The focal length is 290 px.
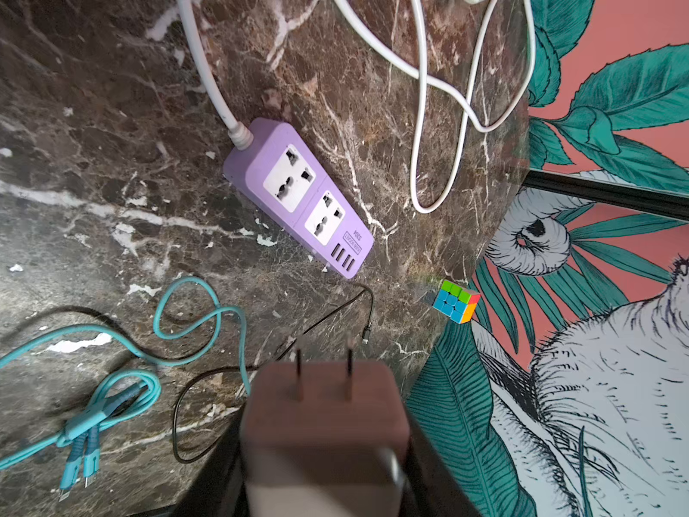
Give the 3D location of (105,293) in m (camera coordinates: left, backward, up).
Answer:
(0.147, -0.168, -0.020)

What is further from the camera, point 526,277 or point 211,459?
point 526,277

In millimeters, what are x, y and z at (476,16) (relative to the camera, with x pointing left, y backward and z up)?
(-154, -346, 267)

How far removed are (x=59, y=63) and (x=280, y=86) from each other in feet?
0.401

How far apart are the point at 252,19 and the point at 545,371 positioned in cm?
75.3

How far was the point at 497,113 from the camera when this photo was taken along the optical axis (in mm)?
482

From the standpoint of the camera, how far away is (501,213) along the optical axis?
0.687 meters

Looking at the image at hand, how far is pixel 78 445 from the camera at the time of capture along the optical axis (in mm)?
174

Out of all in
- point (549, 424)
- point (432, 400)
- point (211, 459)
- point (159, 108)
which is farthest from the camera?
point (432, 400)

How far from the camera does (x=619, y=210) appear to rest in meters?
0.686

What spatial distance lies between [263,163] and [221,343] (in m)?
0.151

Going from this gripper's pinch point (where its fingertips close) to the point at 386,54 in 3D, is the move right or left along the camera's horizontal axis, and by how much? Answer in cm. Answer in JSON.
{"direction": "right", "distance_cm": 4.3}

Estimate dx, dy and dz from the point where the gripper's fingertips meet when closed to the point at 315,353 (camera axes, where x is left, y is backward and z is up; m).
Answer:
(0.030, -0.256, -0.059)

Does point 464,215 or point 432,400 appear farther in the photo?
point 432,400

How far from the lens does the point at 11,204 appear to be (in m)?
0.126

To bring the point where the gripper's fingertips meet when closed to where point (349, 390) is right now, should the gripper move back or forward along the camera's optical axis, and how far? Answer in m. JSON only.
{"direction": "back", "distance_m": 0.020}

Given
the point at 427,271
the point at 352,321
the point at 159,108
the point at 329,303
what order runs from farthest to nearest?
the point at 427,271 → the point at 352,321 → the point at 329,303 → the point at 159,108

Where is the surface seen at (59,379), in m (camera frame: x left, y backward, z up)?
(0.175, -0.166, -0.069)

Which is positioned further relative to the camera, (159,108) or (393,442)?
(159,108)

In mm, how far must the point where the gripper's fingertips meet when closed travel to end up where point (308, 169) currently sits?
158

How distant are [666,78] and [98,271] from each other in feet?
2.454

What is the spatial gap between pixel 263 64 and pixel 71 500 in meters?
0.320

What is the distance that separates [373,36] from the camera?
239mm

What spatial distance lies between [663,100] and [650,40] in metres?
0.110

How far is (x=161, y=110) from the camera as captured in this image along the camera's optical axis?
0.513 feet

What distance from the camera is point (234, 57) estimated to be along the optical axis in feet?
0.569

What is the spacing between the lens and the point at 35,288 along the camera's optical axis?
143 millimetres
